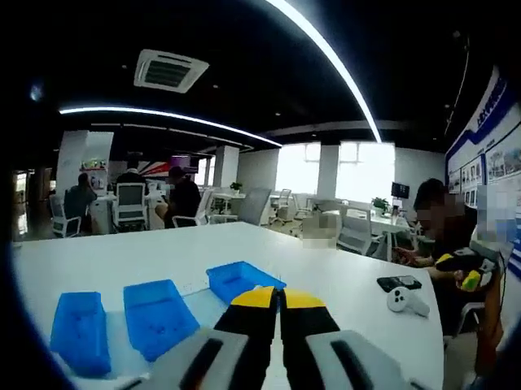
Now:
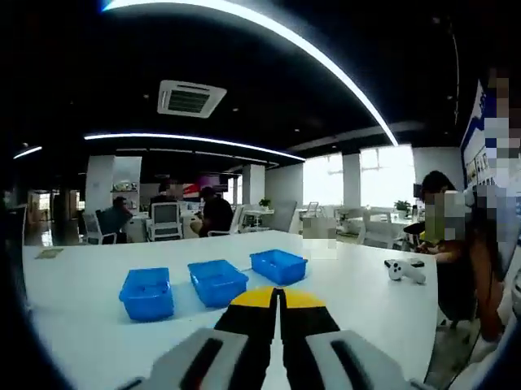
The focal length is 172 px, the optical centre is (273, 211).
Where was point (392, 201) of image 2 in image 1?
[370, 197]
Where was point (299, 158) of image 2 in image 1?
[275, 144]
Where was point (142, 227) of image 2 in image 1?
[108, 209]
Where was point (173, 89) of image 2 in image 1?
[153, 60]
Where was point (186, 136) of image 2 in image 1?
[161, 112]
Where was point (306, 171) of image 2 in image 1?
[281, 158]
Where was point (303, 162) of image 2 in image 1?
[279, 147]
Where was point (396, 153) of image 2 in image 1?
[378, 149]
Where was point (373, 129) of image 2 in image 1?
[358, 123]
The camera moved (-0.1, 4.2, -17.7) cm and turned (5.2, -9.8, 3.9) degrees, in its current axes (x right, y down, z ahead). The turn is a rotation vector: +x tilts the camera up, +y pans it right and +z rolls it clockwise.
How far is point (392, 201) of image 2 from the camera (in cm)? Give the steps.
In image 1: (370, 197)
Lens distortion: too large to triangulate
Depth by eye ≈ 380.4 cm
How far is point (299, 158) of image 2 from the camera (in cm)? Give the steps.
In image 1: (275, 144)
Lens distortion: small
Corrected for the turn = (275, 144) rotated by (-5.2, 9.8, -3.9) degrees = (300, 160)
Disparity in y = 160 − 158 = 2 px, too small to triangulate
Depth by eye ≈ 543.5 cm
